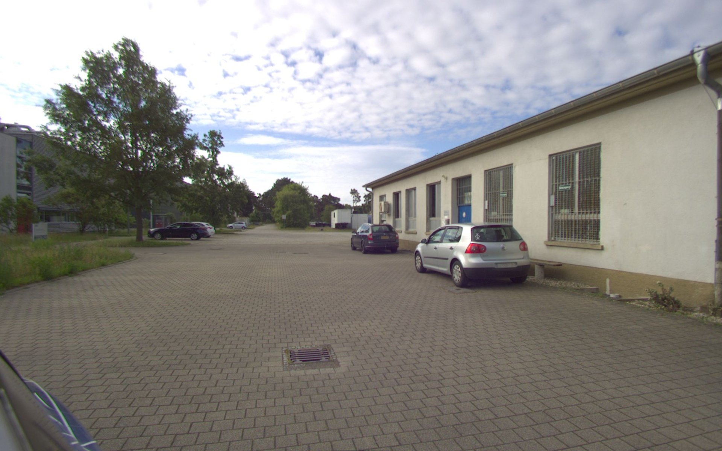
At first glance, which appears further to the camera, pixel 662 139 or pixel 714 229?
pixel 662 139

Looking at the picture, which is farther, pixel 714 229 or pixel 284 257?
pixel 284 257

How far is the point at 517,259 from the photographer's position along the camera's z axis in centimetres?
837

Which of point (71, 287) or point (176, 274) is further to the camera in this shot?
point (176, 274)

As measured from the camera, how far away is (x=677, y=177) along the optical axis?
6746 mm

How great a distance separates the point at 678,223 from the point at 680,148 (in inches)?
51.2

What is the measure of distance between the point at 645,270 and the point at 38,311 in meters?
11.1

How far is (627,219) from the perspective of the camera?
7.69m

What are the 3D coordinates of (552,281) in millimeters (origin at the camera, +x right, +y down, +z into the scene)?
(4951, 1397, 9440)

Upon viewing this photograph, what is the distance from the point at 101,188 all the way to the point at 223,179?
30120 mm

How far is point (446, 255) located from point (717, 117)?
18.1ft

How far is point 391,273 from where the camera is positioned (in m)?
11.7

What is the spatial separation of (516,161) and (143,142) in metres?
24.8

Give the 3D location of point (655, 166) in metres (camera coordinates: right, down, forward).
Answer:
(5.70, -1.06, 7.13)

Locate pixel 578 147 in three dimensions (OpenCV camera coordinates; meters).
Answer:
(5.31, -1.79, 8.94)

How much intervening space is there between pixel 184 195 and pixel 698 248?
24013 mm

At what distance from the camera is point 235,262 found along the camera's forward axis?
48.9 feet

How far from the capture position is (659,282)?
7.07 metres

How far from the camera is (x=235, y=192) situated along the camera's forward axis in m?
51.2

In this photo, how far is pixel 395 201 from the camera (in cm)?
2307

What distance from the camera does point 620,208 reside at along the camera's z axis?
7.84m

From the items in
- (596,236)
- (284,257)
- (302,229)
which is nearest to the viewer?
(596,236)

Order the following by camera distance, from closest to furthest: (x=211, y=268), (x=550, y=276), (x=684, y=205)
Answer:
(x=684, y=205), (x=550, y=276), (x=211, y=268)
